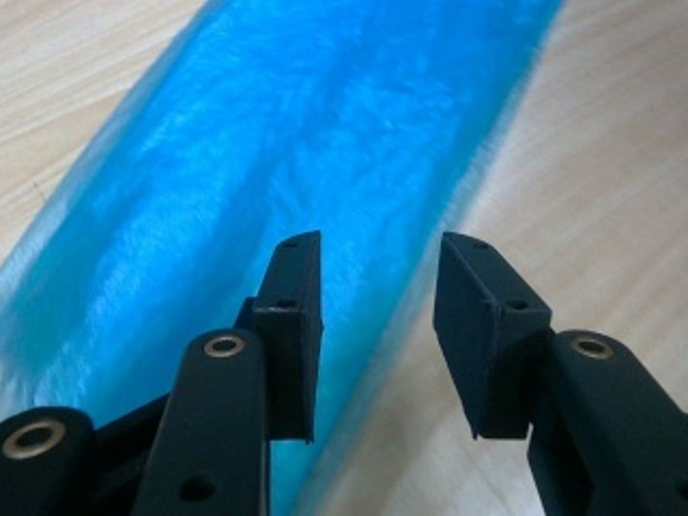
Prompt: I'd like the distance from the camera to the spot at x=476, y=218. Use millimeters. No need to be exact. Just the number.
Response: 152

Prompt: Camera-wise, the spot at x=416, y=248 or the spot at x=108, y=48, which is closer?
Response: spot at x=416, y=248

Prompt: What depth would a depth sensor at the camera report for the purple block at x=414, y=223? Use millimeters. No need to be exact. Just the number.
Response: purple block not visible

